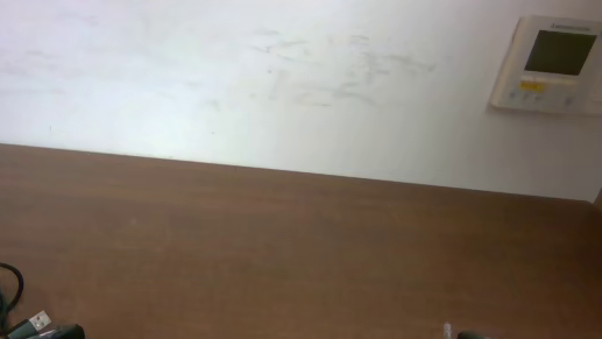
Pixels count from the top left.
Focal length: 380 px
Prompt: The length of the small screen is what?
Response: Approximately 82mm.

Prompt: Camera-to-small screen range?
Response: The depth is 542mm.

